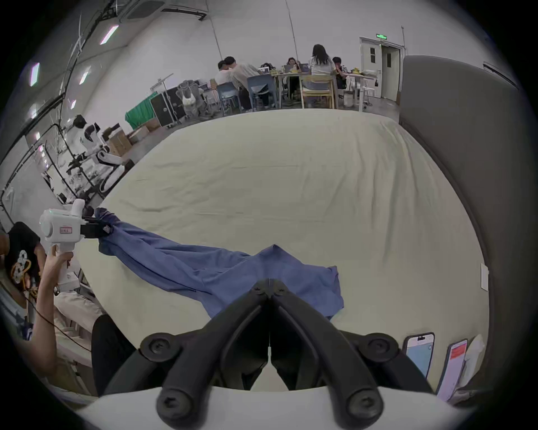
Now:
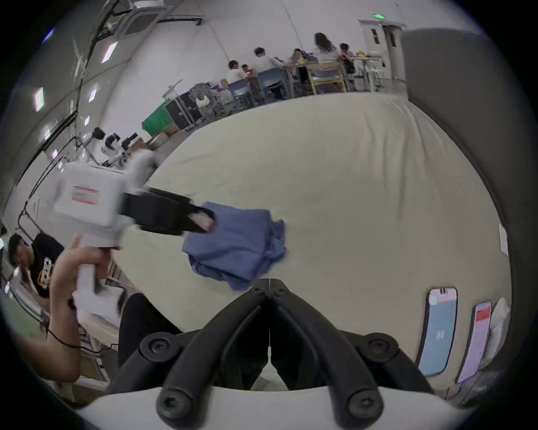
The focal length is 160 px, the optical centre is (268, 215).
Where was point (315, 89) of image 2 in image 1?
[304, 100]
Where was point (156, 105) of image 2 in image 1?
[142, 97]
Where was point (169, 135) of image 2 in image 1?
[150, 130]
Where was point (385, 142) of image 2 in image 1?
[376, 171]
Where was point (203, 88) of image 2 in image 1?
[191, 86]
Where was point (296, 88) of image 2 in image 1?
[284, 97]
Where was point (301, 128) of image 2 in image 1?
[286, 145]
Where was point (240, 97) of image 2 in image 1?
[227, 99]
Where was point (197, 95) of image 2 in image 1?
[184, 92]
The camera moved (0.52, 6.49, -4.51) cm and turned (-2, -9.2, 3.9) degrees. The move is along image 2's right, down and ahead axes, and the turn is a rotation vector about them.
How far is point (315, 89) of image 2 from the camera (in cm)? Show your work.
Same point in image 1: (304, 100)
Lens distortion: too large to triangulate
Estimated depth ≈ 217.3 cm
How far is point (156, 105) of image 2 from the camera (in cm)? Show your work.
Same point in image 1: (142, 97)
Lens distortion: too large to triangulate
Estimated depth ≈ 570.4 cm
